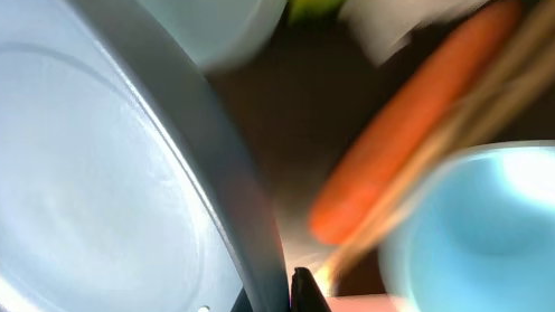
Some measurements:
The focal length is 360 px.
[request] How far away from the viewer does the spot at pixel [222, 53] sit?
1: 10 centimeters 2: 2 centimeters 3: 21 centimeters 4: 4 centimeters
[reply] 3
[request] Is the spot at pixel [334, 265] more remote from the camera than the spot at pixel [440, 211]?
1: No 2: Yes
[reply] 2
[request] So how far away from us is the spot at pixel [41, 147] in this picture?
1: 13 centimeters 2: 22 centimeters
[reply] 1
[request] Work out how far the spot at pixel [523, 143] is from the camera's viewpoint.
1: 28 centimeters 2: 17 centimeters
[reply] 2
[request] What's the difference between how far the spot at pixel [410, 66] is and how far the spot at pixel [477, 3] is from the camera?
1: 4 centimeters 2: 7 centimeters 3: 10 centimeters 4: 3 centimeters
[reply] 4
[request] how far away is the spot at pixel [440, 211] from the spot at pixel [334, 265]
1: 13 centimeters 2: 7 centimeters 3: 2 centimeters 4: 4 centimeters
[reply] 2
